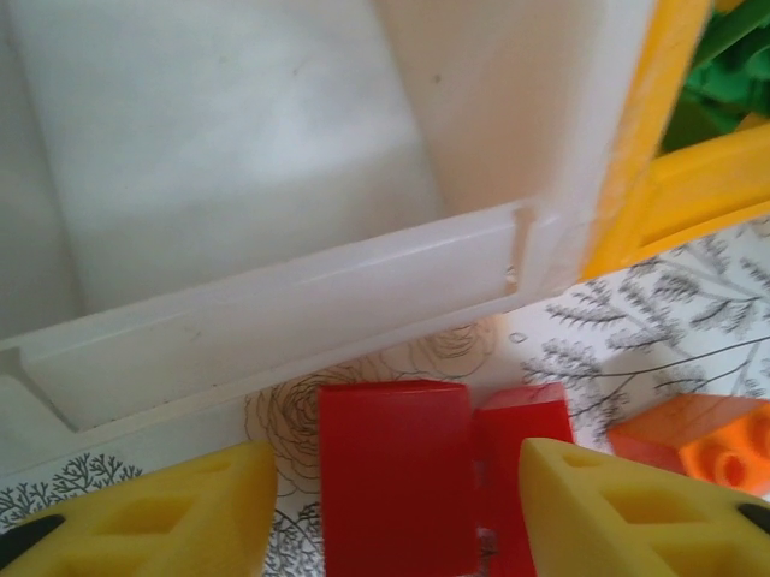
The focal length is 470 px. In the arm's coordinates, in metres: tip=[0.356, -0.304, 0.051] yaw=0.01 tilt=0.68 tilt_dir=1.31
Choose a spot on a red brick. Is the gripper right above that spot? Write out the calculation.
Red brick: at (385, 457)
Spot straight below the gripper: (397, 460)
Gap right in the picture ≈ -0.003 m
Gap up in the picture ≈ 0.000 m
Picture right, in the arm's axes = (cos(yaw), sin(yaw)) = (cos(0.01), sin(0.01)) = (1.000, 0.010)
Picture up, in the arm's axes = (-sin(yaw), cos(yaw)) = (-0.010, 1.000)
Move = gap right × picture right + gap up × picture up = -0.003 × (1.000, 0.010) + 0.000 × (-0.010, 1.000) = (-0.003, 0.000) m
New position = tip + move = (0.356, -0.304) + (-0.003, 0.000) = (0.353, -0.304) m
Distance to move = √((-0.003)² + 0.000²) = 0.003 m
Lined up (within 0.02 m)? 0.003 < 0.02, so yes
